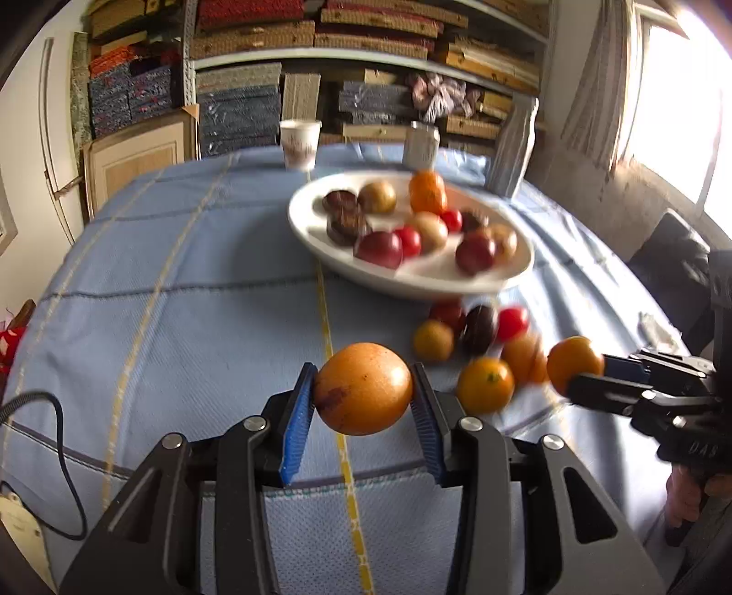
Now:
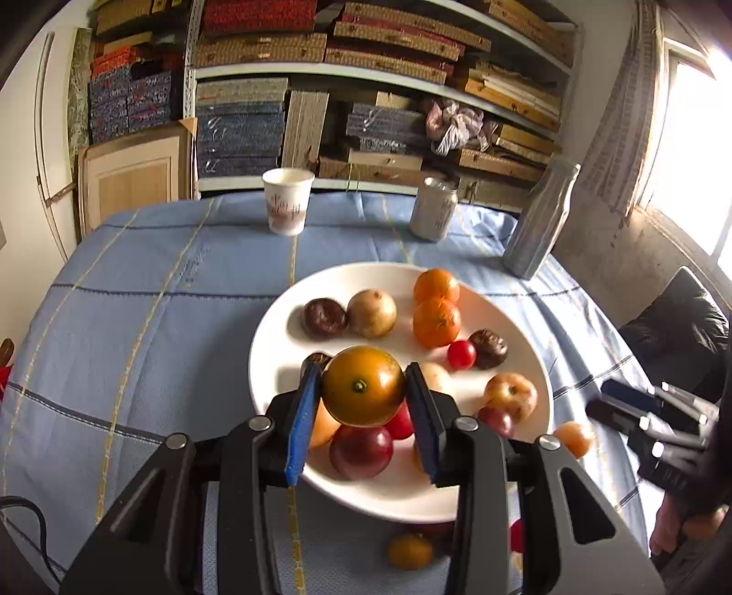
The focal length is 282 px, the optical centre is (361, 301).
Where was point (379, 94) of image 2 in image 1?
[366, 72]
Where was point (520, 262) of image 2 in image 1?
[500, 183]
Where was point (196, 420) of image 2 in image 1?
[238, 270]
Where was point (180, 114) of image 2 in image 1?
[181, 103]
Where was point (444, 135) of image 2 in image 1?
[430, 104]
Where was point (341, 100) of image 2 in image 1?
[332, 80]
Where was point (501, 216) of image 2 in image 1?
[483, 159]
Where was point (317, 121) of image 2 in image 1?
[311, 100]
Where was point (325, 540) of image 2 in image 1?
[354, 341]
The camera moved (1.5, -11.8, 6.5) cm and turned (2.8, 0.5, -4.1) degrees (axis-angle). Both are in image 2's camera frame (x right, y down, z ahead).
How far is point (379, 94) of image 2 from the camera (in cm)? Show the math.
Match in image 1: (366, 72)
Lens distortion: too large to triangulate
Depth by eye ≈ 97.4 cm
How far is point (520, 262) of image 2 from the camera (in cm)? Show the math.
Match in image 1: (500, 183)
Lens distortion: too large to triangulate
Depth by eye ≈ 40.4 cm
